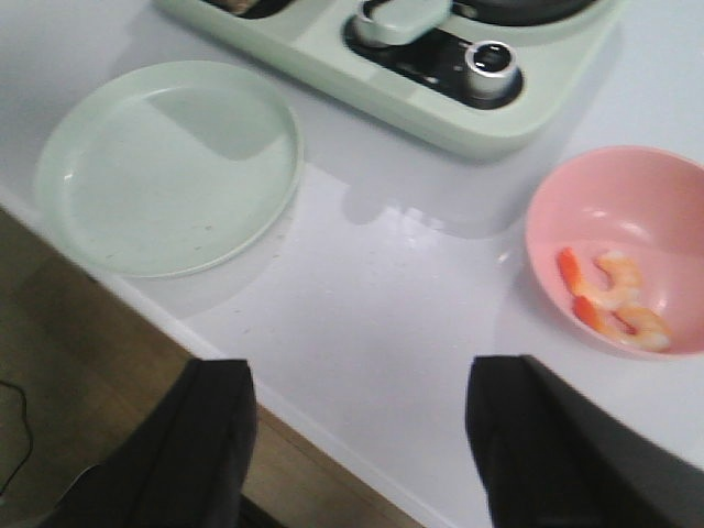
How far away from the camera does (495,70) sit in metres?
0.337

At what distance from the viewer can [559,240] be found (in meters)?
0.354

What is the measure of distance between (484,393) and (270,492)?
105.3 cm

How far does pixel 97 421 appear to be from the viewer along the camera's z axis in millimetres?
1123

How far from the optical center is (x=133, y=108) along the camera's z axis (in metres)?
0.427

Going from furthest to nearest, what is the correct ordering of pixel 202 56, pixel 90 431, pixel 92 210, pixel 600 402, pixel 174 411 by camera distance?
pixel 90 431 > pixel 202 56 > pixel 92 210 > pixel 600 402 > pixel 174 411

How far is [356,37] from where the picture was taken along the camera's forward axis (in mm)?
375

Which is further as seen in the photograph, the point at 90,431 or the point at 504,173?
the point at 90,431

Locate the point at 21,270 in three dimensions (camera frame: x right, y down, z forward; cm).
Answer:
(-76.7, 4.4, 128.1)

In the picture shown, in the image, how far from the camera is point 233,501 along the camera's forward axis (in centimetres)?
9.4

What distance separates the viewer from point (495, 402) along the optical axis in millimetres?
96

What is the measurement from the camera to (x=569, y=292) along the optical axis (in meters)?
0.345

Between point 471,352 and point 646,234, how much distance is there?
138 mm

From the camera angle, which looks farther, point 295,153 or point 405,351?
point 295,153

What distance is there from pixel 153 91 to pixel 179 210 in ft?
0.372

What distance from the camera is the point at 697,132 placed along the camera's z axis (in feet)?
1.349

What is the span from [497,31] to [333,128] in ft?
0.442

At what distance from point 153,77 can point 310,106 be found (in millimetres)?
124

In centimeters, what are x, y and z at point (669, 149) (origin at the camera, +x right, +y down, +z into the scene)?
(23.8, -7.6, 40.5)

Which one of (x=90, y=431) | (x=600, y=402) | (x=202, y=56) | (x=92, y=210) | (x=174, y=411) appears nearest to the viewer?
(x=174, y=411)

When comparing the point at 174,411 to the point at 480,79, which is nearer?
the point at 174,411

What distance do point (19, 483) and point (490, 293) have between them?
43.90 inches

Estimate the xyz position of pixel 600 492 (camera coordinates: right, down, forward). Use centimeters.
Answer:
(3.4, 3.3, 7.5)
